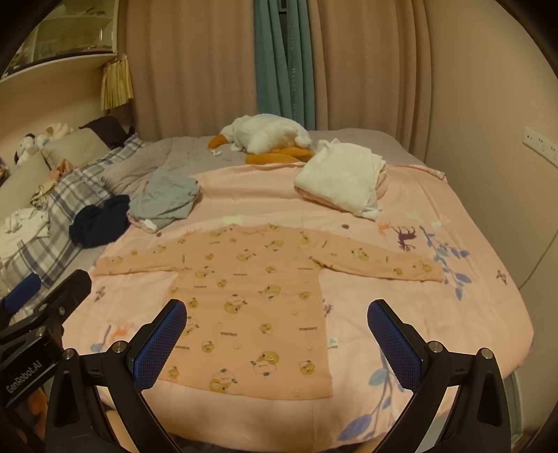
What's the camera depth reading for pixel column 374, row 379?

27.9cm

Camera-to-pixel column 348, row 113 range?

121.1cm

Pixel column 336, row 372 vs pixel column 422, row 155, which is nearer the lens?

pixel column 336, row 372

